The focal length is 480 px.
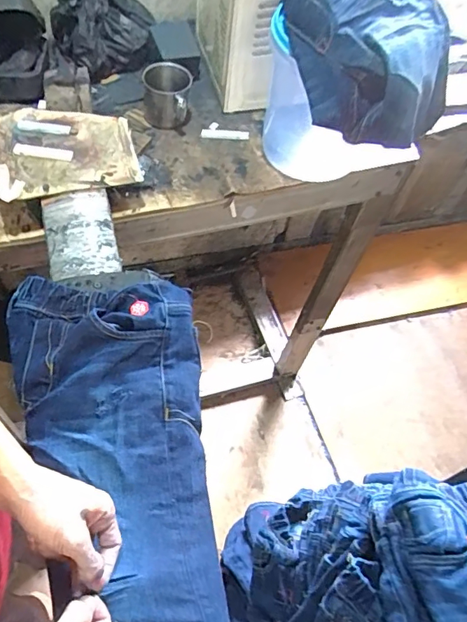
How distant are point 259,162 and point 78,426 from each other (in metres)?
0.558

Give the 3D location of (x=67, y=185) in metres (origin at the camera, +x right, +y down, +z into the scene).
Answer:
(-0.249, -0.178, 0.696)

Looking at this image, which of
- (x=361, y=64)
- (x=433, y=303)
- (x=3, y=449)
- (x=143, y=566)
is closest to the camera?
(x=3, y=449)

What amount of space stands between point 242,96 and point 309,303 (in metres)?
0.551

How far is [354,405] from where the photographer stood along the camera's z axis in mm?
1572

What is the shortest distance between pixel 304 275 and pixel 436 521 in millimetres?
1148

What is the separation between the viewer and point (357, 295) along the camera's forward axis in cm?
169.5

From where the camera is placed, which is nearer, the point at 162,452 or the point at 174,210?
the point at 162,452

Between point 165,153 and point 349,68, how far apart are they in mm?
326

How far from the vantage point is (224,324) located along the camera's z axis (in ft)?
5.306

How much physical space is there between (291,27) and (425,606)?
27.82 inches

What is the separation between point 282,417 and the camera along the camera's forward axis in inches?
59.17

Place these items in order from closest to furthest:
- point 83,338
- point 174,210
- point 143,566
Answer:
point 143,566 < point 83,338 < point 174,210

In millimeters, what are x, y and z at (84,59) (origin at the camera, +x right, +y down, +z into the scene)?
(-279, -446, 891)

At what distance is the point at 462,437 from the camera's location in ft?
4.904

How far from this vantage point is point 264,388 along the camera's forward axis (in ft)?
5.013

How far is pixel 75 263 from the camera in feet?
2.071

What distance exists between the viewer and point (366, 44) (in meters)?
0.638

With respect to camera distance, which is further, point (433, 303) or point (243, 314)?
point (433, 303)

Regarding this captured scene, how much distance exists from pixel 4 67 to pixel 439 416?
1.481 m

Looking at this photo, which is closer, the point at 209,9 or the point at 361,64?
the point at 361,64

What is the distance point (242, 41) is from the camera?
32.71 inches

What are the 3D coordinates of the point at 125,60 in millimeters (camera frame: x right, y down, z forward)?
(-211, -453, 922)
